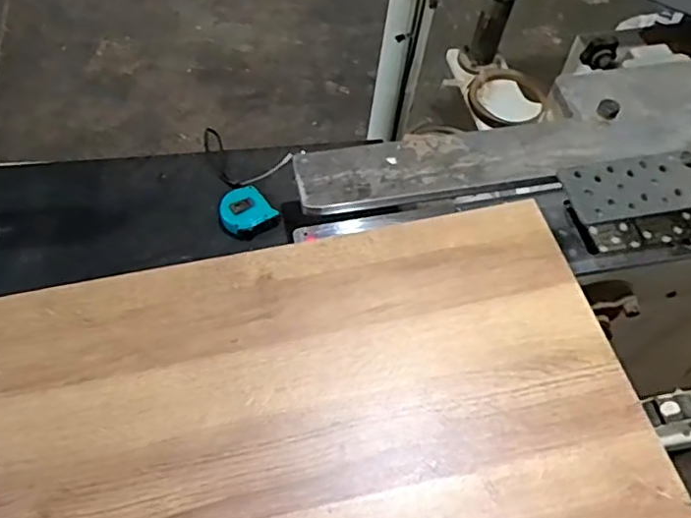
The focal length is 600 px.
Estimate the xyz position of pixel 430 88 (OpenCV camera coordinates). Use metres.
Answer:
(0.327, -0.664, 2.362)

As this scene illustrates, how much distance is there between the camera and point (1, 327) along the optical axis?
2.071 ft

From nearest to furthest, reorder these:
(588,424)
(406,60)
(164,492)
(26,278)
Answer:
(164,492)
(588,424)
(26,278)
(406,60)

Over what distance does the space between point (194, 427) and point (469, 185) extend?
44.9 cm

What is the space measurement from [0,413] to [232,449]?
9.58 inches

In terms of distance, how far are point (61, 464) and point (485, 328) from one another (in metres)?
0.46

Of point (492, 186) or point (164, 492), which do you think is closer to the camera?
point (164, 492)

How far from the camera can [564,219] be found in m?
0.78

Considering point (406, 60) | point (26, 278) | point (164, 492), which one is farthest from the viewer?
point (406, 60)

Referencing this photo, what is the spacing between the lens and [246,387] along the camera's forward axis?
618 millimetres

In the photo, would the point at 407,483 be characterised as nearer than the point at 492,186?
Yes

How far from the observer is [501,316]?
2.246 ft

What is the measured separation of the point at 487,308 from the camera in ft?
2.27

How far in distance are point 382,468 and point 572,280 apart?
30.9 centimetres

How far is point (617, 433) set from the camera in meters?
0.62

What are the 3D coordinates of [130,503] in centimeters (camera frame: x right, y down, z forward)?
(-20.4, 23.3, 55.4)

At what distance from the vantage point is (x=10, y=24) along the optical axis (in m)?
1.92

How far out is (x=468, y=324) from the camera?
2.227 feet

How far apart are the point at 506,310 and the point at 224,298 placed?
31.9cm

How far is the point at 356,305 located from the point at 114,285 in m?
0.28

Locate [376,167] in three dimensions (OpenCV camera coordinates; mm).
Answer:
(40, -118, 776)

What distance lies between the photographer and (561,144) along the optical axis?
817mm

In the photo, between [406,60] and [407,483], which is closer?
[407,483]
